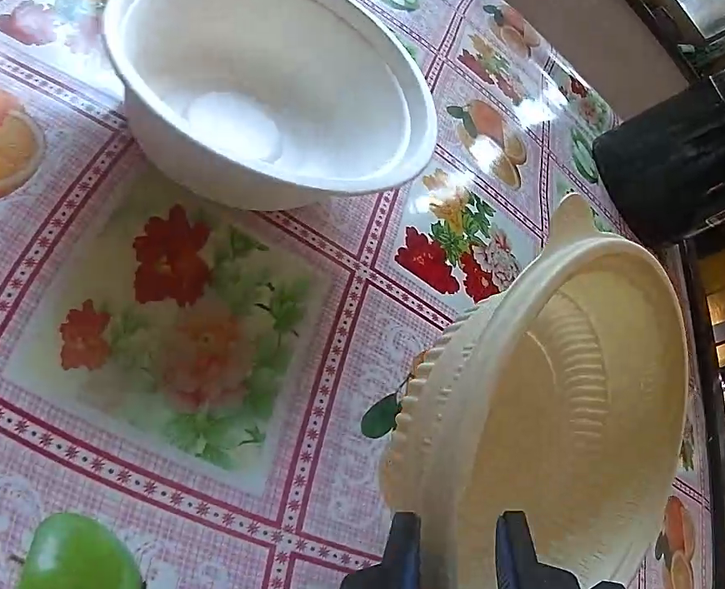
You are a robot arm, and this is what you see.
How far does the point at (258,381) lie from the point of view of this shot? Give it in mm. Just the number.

188

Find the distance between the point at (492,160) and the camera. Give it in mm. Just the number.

362

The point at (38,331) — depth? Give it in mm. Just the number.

149

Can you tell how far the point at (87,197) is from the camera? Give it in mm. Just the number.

179

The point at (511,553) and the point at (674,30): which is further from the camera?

point at (674,30)

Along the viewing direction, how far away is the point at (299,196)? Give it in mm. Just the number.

172

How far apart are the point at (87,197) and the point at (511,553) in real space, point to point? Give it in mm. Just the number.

188

